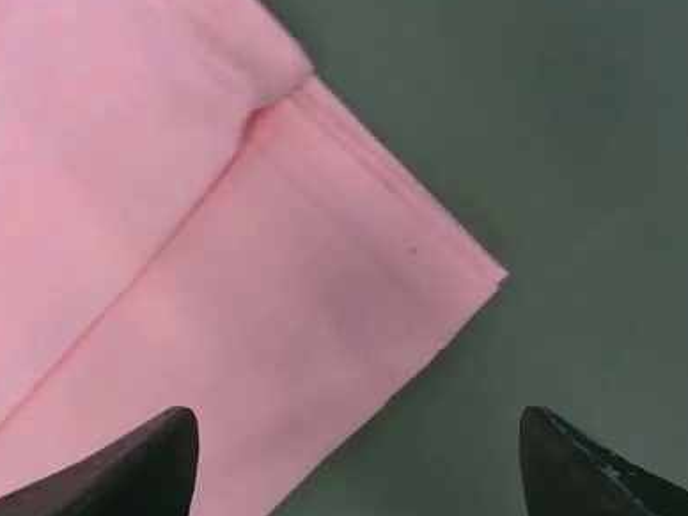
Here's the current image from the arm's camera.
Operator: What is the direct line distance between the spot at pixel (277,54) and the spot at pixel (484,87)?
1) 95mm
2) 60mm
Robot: 2
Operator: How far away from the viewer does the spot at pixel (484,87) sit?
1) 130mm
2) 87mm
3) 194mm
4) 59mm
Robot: 3
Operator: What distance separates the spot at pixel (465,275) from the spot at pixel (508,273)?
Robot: 12mm.
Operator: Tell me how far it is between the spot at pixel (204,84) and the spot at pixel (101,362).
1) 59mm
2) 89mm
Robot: 2
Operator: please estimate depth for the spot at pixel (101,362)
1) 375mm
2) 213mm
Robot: 2
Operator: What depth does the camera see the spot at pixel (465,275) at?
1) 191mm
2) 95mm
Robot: 1
